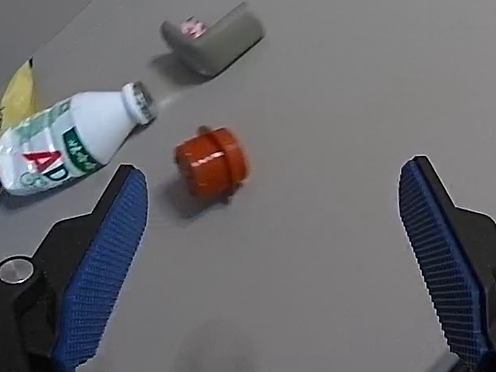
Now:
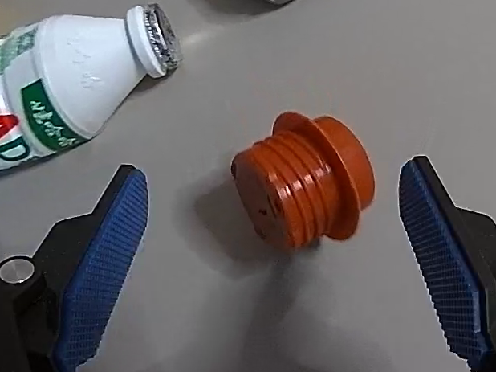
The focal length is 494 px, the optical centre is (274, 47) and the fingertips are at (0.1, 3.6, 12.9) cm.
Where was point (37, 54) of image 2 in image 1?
[71, 113]
